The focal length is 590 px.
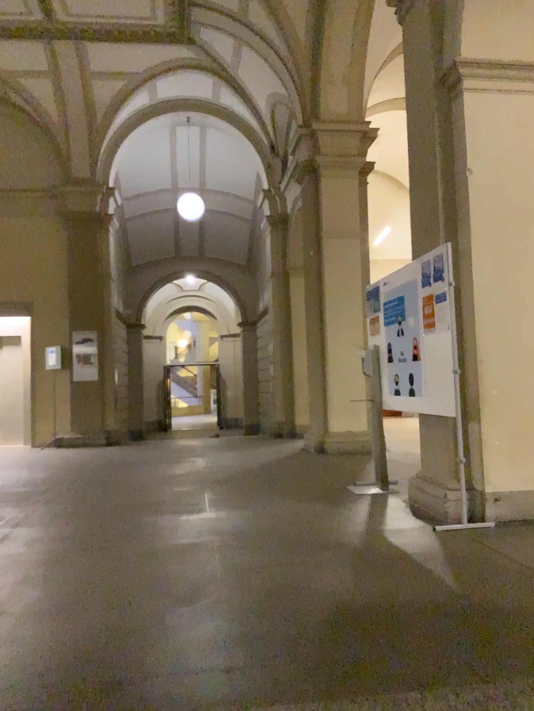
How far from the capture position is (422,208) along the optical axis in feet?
14.9

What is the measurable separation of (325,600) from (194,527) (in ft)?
5.08

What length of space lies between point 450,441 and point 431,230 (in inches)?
61.2

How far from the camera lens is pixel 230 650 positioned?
220cm

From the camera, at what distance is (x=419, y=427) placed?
4.43 m

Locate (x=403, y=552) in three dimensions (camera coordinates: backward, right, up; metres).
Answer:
(-3.36, 0.78, -1.16)

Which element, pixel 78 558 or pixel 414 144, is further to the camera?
pixel 414 144

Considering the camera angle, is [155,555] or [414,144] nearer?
[155,555]

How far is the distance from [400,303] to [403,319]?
0.49ft

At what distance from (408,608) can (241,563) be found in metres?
1.01

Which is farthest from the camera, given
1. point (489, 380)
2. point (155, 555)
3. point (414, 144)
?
point (414, 144)

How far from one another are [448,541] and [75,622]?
216 centimetres

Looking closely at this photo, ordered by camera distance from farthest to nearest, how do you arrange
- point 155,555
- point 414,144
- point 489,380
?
1. point 414,144
2. point 489,380
3. point 155,555

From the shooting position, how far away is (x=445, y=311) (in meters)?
4.05

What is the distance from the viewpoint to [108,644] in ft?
7.54

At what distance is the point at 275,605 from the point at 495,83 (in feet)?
12.4

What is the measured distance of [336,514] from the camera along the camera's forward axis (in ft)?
14.2

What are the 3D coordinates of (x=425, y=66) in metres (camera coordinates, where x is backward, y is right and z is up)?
(-4.53, 1.22, 2.14)

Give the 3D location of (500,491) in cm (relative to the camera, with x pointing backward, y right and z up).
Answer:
(-401, 158, -97)

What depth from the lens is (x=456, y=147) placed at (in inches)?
168

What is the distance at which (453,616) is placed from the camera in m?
2.45

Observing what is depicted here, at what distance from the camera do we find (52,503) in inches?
195
